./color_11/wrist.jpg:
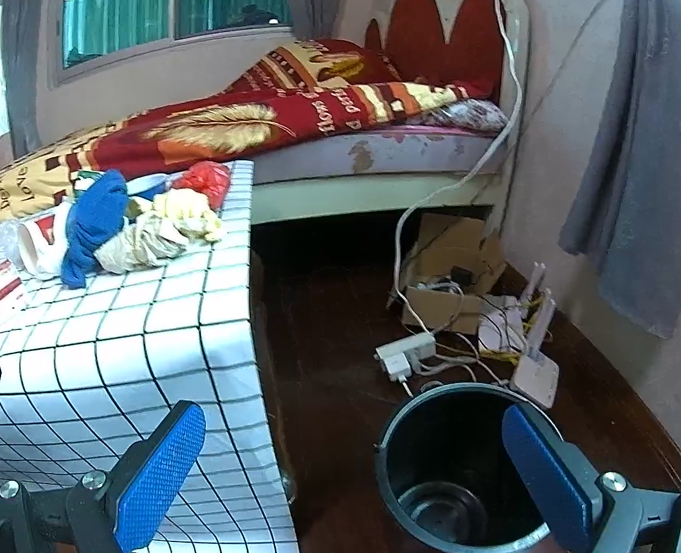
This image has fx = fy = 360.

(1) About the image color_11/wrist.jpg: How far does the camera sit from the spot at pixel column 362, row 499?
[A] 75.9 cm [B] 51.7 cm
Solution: [B]
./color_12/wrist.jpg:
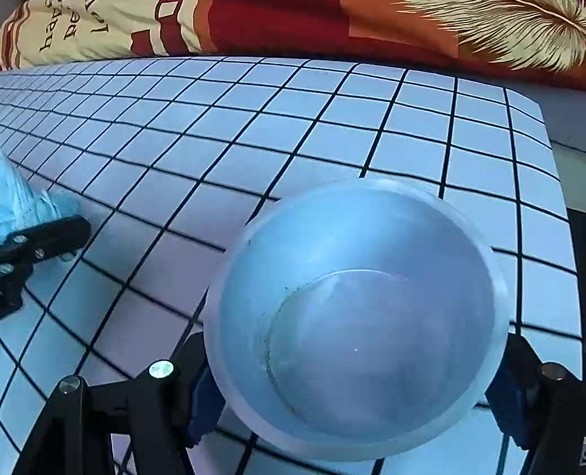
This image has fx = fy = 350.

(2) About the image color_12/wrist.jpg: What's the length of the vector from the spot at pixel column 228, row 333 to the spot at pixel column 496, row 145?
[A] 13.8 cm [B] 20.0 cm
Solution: [B]
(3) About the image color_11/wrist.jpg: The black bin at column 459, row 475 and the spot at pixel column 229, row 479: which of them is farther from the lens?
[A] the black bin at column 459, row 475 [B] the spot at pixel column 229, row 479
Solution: [A]
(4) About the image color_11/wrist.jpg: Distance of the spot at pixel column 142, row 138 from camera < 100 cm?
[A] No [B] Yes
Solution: [B]
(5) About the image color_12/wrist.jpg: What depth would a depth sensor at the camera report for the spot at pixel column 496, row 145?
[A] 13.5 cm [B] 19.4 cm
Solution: [B]
